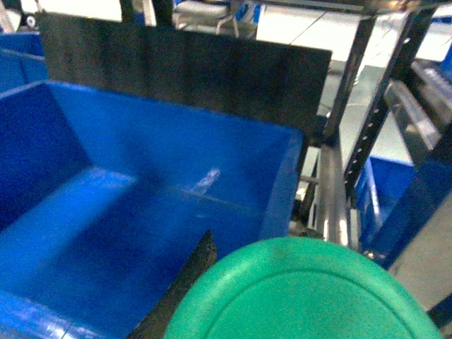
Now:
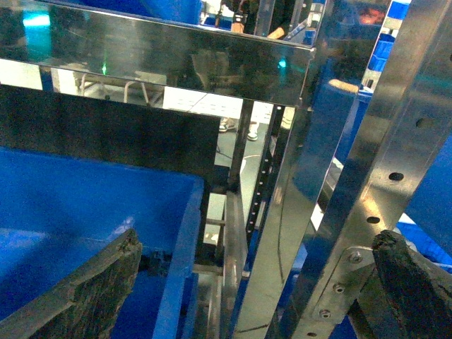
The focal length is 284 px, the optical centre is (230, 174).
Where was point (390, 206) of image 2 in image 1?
out of view
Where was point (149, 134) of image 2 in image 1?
[239, 73]
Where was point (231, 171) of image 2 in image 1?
[330, 120]
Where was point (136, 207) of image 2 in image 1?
[221, 159]
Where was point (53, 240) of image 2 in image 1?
[140, 185]
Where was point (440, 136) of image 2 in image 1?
out of view
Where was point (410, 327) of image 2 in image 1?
on the gripper
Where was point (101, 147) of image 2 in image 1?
[186, 89]
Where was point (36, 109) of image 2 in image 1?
[122, 44]
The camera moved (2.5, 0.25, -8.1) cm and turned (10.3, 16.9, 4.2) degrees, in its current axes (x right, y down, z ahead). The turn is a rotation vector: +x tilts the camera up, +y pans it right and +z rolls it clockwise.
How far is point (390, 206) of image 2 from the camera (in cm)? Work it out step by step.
Same point in image 1: out of view, so can't triangulate
Estimated depth ≈ 24.9 cm
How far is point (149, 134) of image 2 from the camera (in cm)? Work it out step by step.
Same point in image 1: (239, 73)
Lens distortion: small
Corrected for the turn = (239, 73) rotated by (-10.3, -16.9, -4.2) degrees = (149, 128)
Parallax in y = 128 - 134 = -6 px, too small to triangulate
Estimated depth ≈ 48.2 cm
